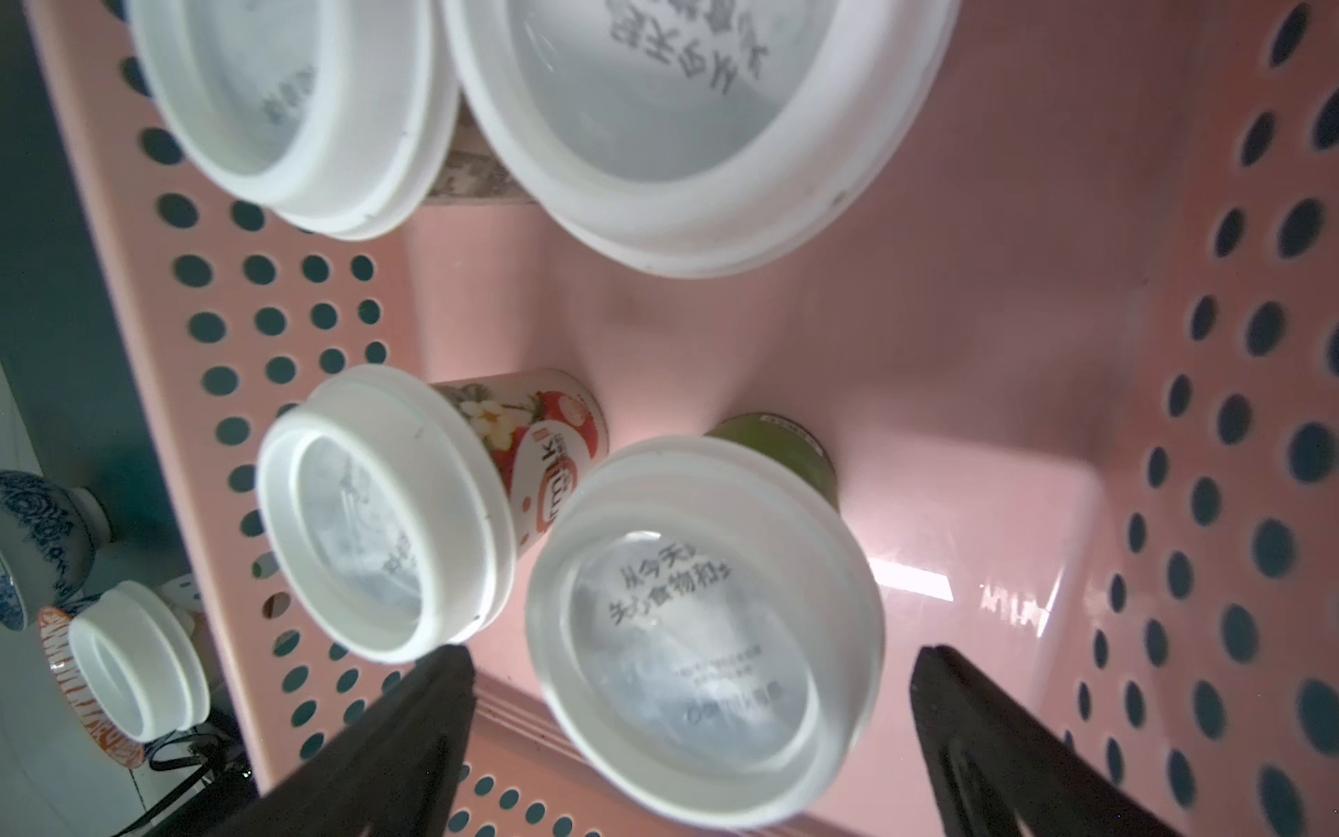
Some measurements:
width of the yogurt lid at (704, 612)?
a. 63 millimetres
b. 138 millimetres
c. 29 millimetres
a
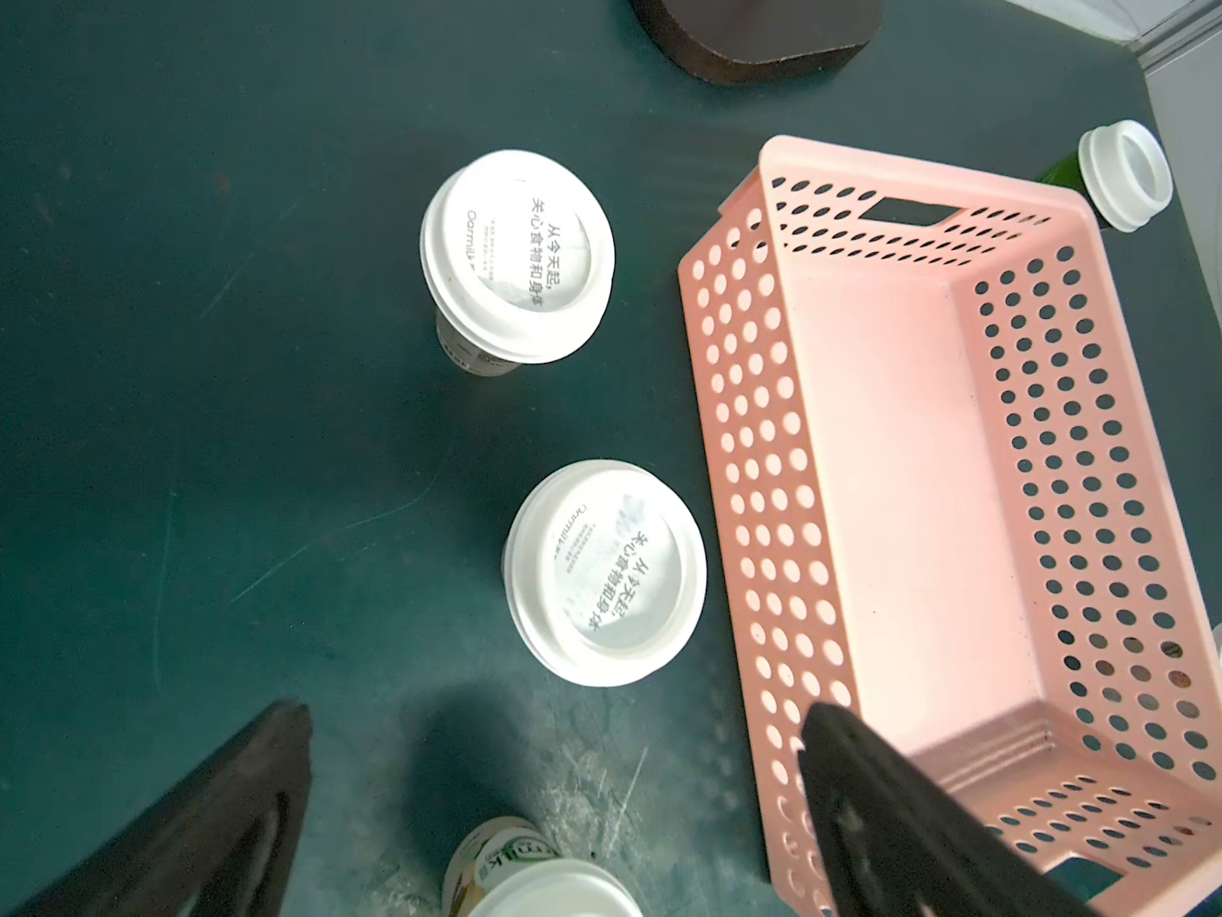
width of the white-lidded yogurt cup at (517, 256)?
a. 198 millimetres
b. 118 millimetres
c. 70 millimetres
c
